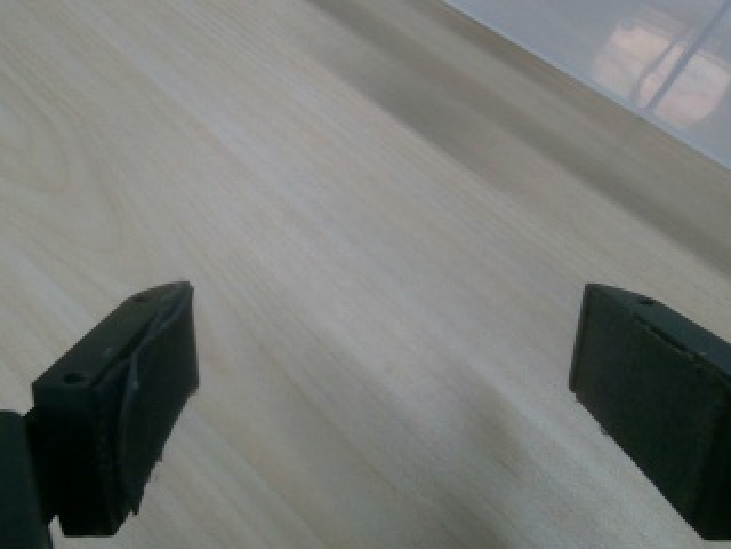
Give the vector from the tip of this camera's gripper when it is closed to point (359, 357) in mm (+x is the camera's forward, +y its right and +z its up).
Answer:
(19, -4, -16)

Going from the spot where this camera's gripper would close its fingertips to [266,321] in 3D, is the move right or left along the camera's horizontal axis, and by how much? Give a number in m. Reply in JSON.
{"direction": "left", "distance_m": 0.029}

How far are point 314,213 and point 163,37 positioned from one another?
9.5 centimetres

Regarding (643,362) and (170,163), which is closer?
(643,362)

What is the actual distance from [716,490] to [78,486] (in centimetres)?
8.5

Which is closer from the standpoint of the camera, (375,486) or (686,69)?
(375,486)

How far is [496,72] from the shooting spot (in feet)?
0.579

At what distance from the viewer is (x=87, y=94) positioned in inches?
6.51

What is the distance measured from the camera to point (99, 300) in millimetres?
134

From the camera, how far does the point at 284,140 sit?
0.160 m

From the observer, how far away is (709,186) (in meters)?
0.159

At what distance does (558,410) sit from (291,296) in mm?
76

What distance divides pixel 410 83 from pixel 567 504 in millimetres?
135

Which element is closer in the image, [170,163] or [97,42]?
[170,163]

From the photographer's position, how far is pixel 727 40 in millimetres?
187

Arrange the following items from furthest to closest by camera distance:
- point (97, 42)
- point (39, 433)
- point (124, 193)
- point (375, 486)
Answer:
point (97, 42) > point (124, 193) > point (375, 486) > point (39, 433)

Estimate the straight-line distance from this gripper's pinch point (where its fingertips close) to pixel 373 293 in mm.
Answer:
26

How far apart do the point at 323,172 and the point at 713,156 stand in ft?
0.411

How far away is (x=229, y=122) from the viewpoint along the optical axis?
163mm

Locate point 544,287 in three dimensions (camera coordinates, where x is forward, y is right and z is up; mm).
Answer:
(142, 50, -4)

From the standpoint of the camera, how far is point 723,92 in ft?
0.579

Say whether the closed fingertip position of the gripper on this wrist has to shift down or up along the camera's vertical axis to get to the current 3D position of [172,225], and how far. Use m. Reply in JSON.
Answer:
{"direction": "up", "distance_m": 0.021}

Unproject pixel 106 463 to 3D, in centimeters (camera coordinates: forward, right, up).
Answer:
(6.3, -3.4, -2.5)

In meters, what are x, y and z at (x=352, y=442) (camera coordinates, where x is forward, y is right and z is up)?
(0.122, -0.003, -0.041)

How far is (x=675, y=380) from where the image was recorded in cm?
7.4

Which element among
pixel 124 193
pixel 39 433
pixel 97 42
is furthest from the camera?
pixel 97 42

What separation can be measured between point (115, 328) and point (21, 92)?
0.142 m
